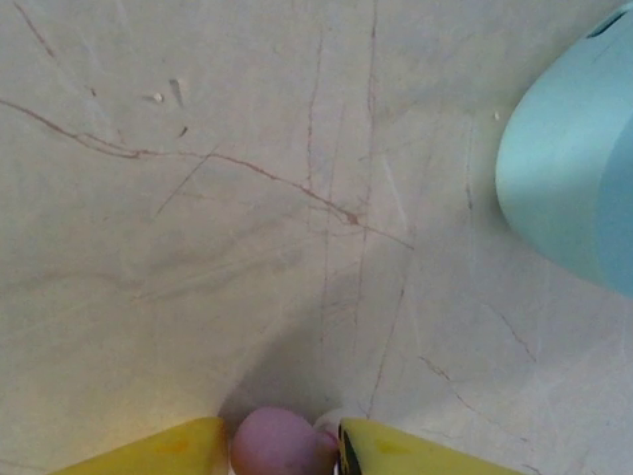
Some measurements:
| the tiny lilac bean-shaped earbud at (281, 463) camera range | 8.3cm |
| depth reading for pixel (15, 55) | 6.0cm |
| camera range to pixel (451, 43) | 8.4cm |
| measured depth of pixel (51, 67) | 6.2cm |
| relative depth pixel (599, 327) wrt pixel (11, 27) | 6.7cm |
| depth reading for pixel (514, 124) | 9.0cm |
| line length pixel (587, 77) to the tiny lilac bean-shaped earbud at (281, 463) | 7.5cm |
